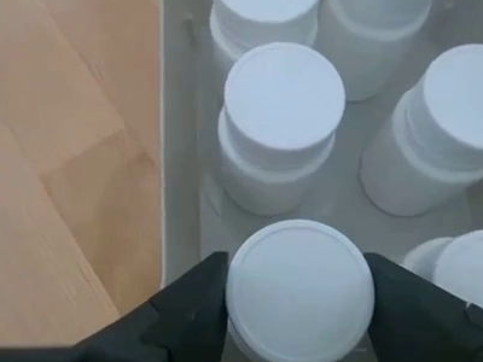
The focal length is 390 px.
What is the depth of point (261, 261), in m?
0.09
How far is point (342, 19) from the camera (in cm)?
15.5
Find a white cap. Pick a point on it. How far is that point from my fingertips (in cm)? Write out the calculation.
Where the fingertips would meet: at (296, 277), depth ~ 10.9 cm
White cap: at (301, 291), depth ~ 8.9 cm
Forward = object depth - fingertip depth = 8.9 - 10.9 = -2.0 cm
Right of the fingertips ~ -0.1 cm
Down from the fingertips ~ 0.0 cm
Total distance = sqrt(forward**2 + right**2 + down**2) = sqrt((-2.0)**2 + (-0.1)**2 + 0.0**2) = 2.0 cm
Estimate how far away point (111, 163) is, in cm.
18.7
